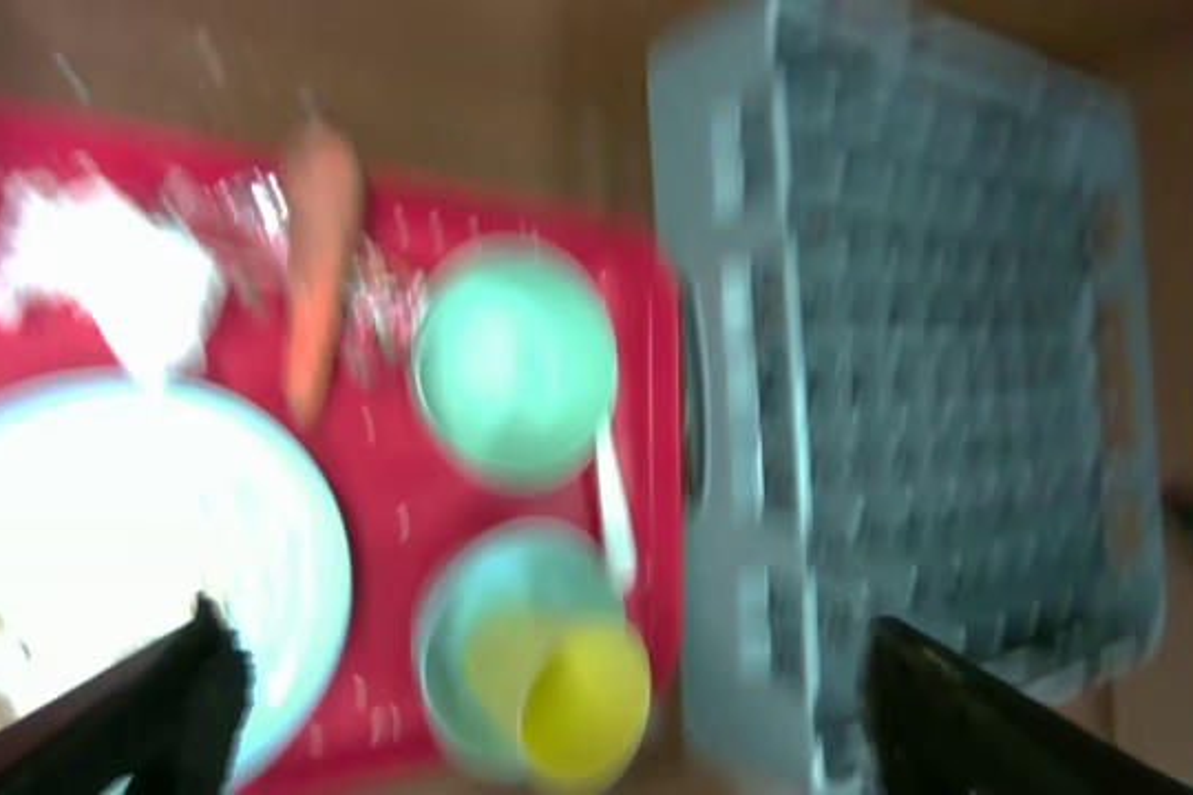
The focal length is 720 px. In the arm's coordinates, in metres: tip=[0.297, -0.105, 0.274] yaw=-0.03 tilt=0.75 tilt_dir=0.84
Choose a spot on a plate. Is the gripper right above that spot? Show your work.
Plate: pixel (102, 478)
Spot straight below the gripper: (244, 515)
Gap right in the image ≈ -0.058 m
Gap up in the image ≈ 0.017 m
Image right, in the arm's axes = (cos(yaw), sin(yaw)) = (cos(-0.03), sin(-0.03)) = (1.000, -0.030)
Image up, in the arm's axes = (-sin(yaw), cos(yaw)) = (0.030, 1.000)
Move = gap right × image right + gap up × image up = -0.058 × (1.000, -0.030) + 0.017 × (0.030, 1.000) = (-0.057, 0.019) m
New position = tip + move = (0.297, -0.105) + (-0.057, 0.019) = (0.240, -0.086) m
Distance to move = √((-0.057)² + 0.019²) = 0.060 m
Lined up (within 0.02 m)? 0.060 ≥ 0.02, so no
